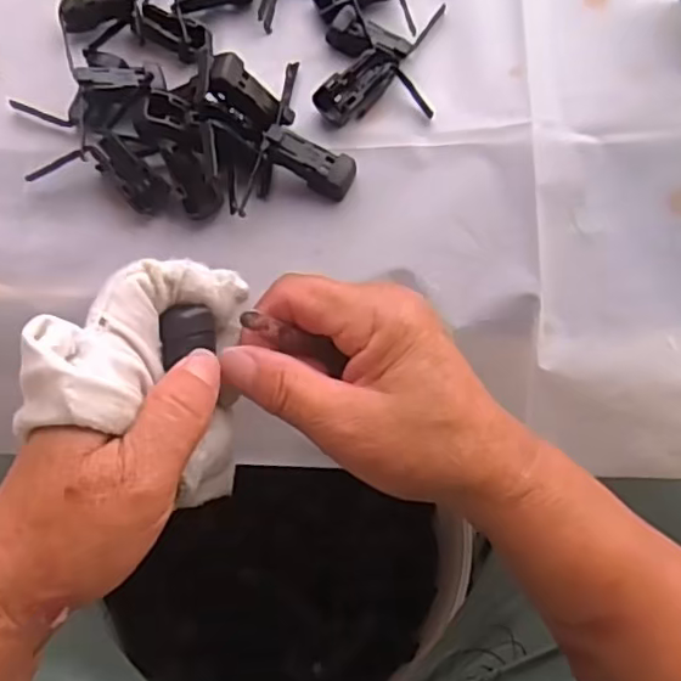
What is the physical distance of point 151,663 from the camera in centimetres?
51.4

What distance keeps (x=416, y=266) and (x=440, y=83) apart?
11.4 centimetres

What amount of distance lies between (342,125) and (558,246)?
5.20 inches

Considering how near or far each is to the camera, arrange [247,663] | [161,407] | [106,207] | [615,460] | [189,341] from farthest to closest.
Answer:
[247,663], [106,207], [615,460], [189,341], [161,407]

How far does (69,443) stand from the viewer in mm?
223

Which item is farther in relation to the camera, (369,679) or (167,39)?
(369,679)

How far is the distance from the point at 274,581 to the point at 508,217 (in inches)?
12.81

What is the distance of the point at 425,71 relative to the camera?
394 mm

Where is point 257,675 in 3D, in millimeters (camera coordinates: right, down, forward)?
(-61, 244, 516)

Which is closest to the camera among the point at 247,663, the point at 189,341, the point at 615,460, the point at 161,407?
the point at 161,407

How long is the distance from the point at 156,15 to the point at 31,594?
0.318m

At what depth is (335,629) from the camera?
1.733 ft

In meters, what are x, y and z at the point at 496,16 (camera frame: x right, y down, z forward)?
(0.088, -0.182, 0.398)

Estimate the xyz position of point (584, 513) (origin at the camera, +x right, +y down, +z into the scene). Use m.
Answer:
(0.091, 0.065, 0.265)

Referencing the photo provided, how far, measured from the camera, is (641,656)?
26.2 centimetres

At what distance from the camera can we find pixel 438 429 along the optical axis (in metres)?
0.246

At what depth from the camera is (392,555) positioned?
541 mm

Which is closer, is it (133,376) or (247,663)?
(133,376)

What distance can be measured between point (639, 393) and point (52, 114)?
337 millimetres

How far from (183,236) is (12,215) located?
90 mm

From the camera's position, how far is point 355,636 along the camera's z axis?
1.740 feet

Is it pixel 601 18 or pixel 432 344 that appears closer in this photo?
pixel 432 344

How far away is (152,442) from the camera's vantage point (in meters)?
0.227
